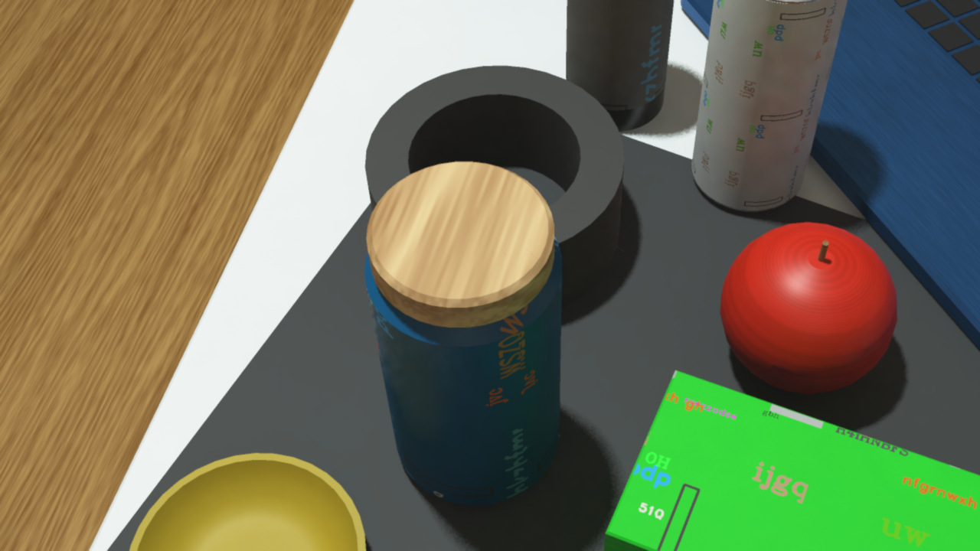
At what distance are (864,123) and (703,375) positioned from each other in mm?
161

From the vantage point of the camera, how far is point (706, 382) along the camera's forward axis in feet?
1.46

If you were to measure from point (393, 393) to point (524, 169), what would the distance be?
188mm

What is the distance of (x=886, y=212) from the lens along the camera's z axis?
1.891ft

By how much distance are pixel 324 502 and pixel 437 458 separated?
0.05m

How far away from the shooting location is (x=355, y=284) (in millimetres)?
577

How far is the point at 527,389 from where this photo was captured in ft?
1.47

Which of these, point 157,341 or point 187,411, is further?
point 157,341

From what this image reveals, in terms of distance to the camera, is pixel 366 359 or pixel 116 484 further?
pixel 116 484

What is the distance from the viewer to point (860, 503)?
0.41m

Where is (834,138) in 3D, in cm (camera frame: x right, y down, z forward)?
(16.4, -6.6, 60.5)

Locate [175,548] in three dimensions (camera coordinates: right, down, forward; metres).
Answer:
(-0.122, 0.106, 0.493)

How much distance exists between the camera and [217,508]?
503mm

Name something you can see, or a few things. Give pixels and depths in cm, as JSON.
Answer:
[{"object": "jar", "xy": [468, 328], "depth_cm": 41.1}]

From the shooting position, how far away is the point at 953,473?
1.374ft

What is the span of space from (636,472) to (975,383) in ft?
0.63

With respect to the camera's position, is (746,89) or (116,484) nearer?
(746,89)

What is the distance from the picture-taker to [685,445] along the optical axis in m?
0.43
